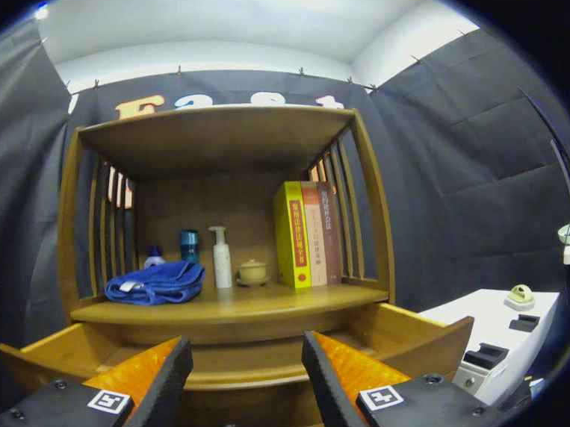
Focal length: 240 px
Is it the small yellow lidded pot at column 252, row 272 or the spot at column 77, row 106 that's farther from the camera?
The spot at column 77, row 106 lies farther out.
